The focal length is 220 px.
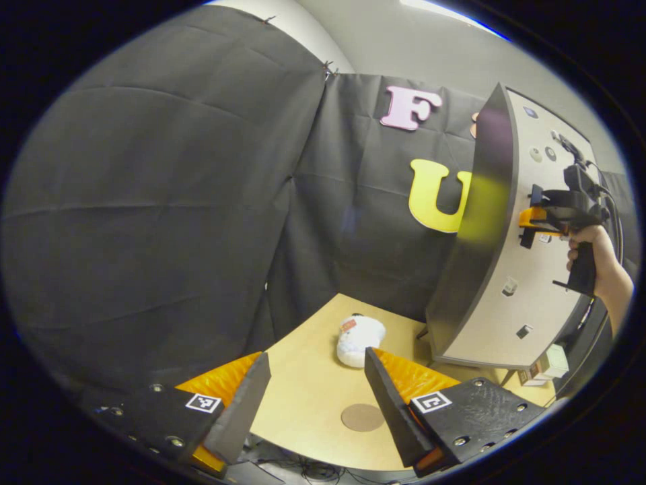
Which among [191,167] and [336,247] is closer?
[191,167]

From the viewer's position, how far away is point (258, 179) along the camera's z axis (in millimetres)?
864

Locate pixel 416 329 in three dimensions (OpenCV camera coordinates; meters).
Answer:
(0.418, 0.433, 0.822)

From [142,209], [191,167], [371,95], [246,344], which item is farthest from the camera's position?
[246,344]

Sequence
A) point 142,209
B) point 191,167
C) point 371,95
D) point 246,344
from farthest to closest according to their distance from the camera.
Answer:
point 246,344 → point 371,95 → point 191,167 → point 142,209

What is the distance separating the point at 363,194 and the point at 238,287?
0.760 meters

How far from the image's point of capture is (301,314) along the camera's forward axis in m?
1.165

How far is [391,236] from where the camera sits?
0.920 metres

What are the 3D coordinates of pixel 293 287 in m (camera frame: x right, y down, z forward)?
(-0.162, 0.280, 1.134)

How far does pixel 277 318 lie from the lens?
123.0 centimetres

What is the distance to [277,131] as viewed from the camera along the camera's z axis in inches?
33.37

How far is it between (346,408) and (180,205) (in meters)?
0.847

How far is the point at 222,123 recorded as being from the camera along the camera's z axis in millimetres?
620

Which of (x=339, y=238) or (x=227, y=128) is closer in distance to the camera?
(x=227, y=128)

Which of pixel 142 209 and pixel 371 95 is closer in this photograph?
pixel 142 209

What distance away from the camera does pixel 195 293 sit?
0.743m

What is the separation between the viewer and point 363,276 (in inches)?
39.39

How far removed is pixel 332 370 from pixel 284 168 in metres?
0.953

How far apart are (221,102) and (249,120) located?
0.533 ft

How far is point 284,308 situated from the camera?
1195 millimetres

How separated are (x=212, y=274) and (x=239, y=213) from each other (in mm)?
311

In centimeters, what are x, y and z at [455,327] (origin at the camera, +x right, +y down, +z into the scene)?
(33.2, 23.8, 42.3)

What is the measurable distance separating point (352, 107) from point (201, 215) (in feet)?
3.169
